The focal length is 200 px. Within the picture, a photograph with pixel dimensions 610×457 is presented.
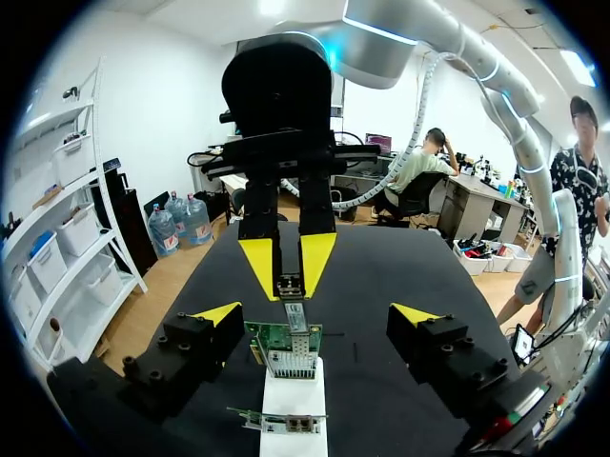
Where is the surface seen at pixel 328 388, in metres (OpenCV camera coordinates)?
(0.019, 0.213, 0.212)

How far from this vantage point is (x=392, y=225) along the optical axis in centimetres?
195.0

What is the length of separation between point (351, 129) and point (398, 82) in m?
1.061

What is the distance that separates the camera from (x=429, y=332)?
63mm

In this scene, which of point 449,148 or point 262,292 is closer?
point 262,292

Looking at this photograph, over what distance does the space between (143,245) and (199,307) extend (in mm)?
1607

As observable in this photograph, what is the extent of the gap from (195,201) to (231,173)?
183.7cm

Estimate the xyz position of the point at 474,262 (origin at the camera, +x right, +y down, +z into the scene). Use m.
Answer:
(1.432, 0.266, 1.368)

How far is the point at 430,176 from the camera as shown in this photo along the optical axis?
54.48 inches

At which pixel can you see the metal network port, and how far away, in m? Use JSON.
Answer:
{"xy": [300, 343], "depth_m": 0.155}

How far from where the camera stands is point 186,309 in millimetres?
300

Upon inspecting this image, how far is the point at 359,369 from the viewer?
0.237m

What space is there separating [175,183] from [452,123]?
12.745 ft

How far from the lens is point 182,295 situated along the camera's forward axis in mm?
327

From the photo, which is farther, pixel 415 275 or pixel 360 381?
pixel 415 275

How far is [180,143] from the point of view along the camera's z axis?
6.304 feet

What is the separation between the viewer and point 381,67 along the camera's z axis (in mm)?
171

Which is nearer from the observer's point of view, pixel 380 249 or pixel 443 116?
pixel 380 249
